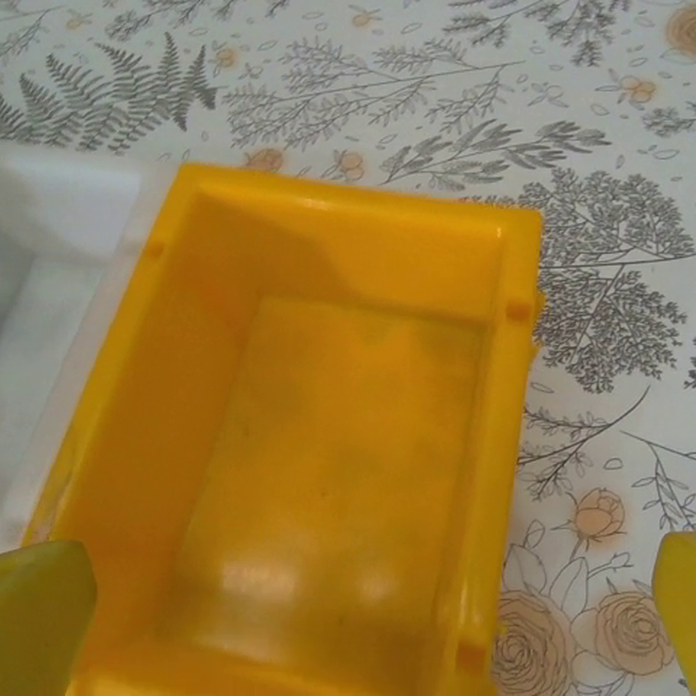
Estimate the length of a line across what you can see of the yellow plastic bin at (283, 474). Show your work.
Physical size: about 12.3 cm
Edges: (72, 422), (512, 476)
Apparent size = sqrt((512 - 72)^2 + (476 - 422)^2) = 443 px
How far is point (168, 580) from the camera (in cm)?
21.2
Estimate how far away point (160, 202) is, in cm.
19.0
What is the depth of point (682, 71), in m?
0.28
